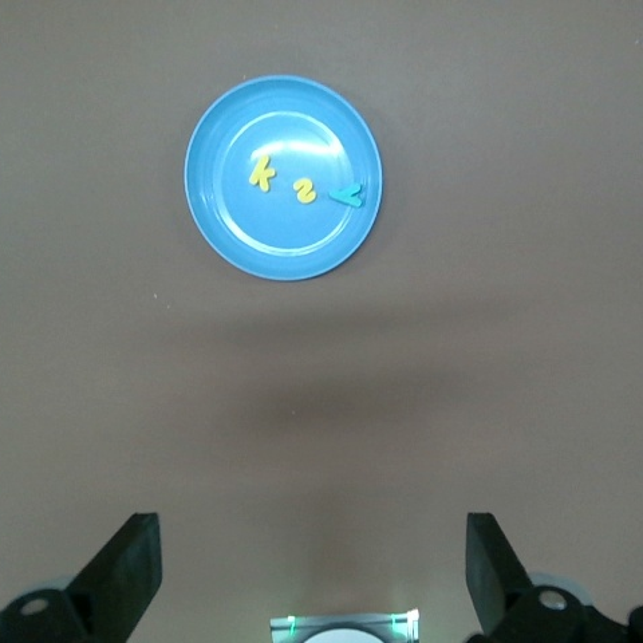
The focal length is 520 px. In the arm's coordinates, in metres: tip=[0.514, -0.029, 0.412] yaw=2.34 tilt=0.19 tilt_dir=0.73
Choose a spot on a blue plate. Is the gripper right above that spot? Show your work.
Blue plate: pixel (283, 173)
Where the gripper would land: (340, 279)
Error right in the image ≈ -0.056 m
Error up in the image ≈ 0.113 m
Image right, in the arm's axes = (cos(yaw), sin(yaw)) = (cos(2.34), sin(2.34)) = (-0.696, 0.718)
Image up, in the arm's axes = (-sin(yaw), cos(yaw)) = (-0.718, -0.696)
Move = error right * image right + error up * image up = -0.056 * (-0.696, 0.718) + 0.113 * (-0.718, -0.696) = (-0.042, -0.119) m
Target = tip + move = (0.514, -0.029) + (-0.042, -0.119) = (0.472, -0.148) m
Distance to move = sqrt((-0.042)^2 + (-0.119)^2) = 0.126 m
Lined up (within 0.02 m)? 0.126 >= 0.02, so no
